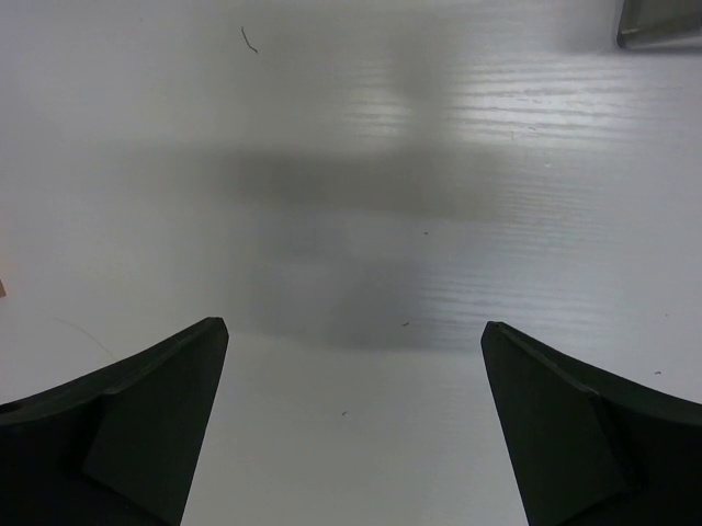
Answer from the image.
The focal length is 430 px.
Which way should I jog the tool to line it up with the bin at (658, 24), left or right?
I'd say right.

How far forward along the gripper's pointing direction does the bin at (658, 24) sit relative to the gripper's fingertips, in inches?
3.3 in from the fingertips.

